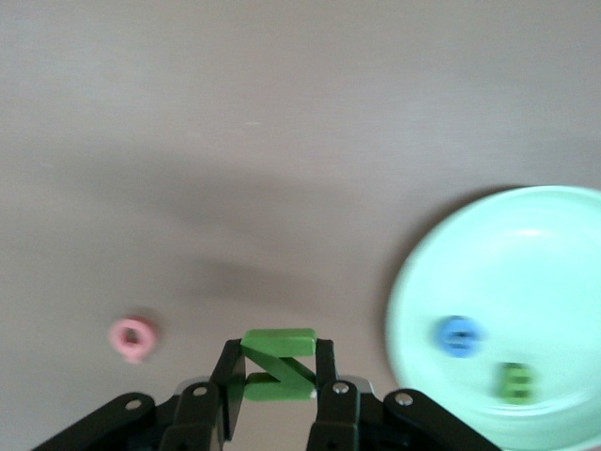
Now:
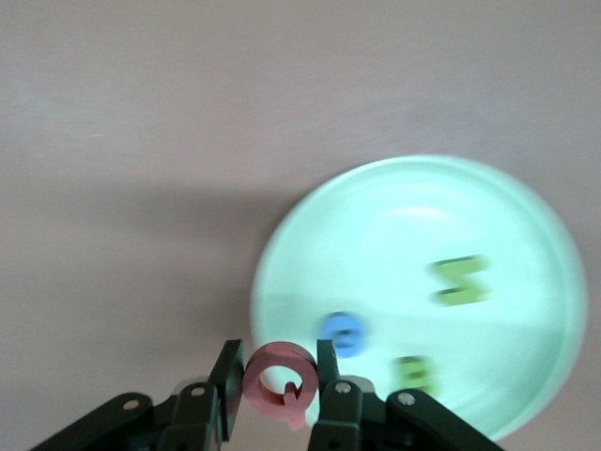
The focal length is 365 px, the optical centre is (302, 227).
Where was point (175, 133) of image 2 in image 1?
[332, 134]
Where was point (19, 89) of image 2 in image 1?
[188, 73]
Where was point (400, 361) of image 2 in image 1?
[505, 366]
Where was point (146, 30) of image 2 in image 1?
[321, 34]
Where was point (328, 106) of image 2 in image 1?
[481, 128]
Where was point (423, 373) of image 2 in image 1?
[526, 379]
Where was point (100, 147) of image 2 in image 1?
[257, 136]
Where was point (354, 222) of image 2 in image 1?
[487, 236]
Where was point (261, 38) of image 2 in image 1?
[430, 57]
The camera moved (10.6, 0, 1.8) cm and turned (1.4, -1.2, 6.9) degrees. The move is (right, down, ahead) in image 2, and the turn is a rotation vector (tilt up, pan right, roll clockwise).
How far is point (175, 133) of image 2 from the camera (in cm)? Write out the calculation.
In image 1: (332, 134)
Lens distortion: small
Corrected for the turn = (332, 134) rotated by (-1.4, 1.2, -6.9) degrees = (329, 140)
Disparity in x = 329 - 175 = 154 px
Pixels from centre = 329 - 302 = 27 px
Depth = (focal length * move right - pixels from centre * move ahead) / disparity = (365 * 10.6 - 27 * 1.8) / 154 = (3869 - 48.6) / 154 = 3820.4 / 154 = 24.8 cm
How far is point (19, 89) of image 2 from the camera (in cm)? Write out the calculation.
In image 1: (188, 73)
Lens distortion: small
Corrected for the turn = (188, 73) rotated by (-1.4, 1.2, -6.9) degrees = (181, 98)
Disparity in x = 181 - 19 = 162 px
Pixels from centre = 181 - 302 = -121 px
Depth = (focal length * move right - pixels from centre * move ahead) / disparity = (365 * 10.6 - (-121) * 1.8) / 162 = (3869 - (-217.8)) / 162 = 4086.8 / 162 = 25.2 cm
